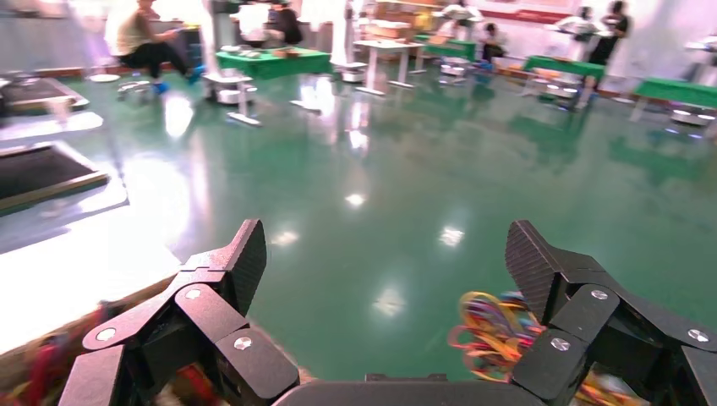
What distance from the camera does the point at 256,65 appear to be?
3236 mm

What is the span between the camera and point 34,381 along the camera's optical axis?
1.142 feet

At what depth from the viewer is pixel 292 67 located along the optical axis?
348.9 cm

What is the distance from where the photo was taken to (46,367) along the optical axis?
0.352 meters

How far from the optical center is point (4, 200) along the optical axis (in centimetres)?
148.2

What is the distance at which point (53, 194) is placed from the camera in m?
1.607

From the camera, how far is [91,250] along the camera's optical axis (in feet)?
3.005

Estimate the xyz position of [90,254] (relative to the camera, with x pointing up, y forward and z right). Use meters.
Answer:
(-0.117, 0.909, -0.672)

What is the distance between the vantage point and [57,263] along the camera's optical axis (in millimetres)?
872

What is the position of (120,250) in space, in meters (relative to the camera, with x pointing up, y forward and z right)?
(-0.110, 0.922, -0.606)

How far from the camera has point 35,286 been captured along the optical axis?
2.651 feet
